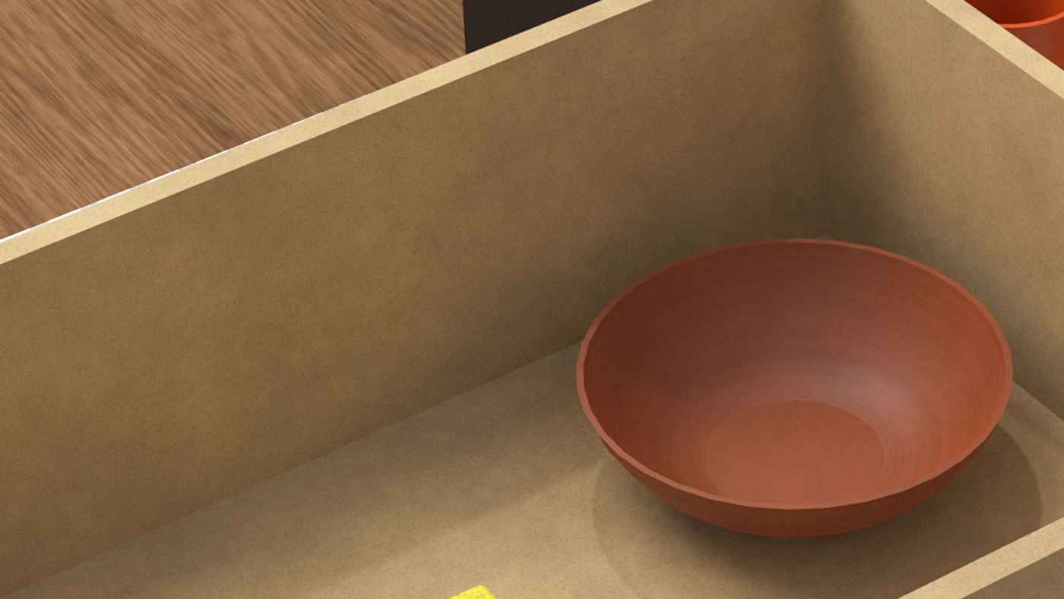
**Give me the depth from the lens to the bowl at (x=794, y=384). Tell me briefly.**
It's roughly 184 centimetres from the lens.

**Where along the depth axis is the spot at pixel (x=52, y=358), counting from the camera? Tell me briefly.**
Close to 171 centimetres.

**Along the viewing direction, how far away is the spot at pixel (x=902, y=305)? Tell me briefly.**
Its depth is about 184 centimetres.

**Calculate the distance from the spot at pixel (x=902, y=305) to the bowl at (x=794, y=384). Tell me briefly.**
Around 6 centimetres.

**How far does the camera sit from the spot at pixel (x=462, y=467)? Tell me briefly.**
Maybe 181 centimetres.

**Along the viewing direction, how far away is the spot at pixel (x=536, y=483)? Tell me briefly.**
Looks like 180 centimetres.

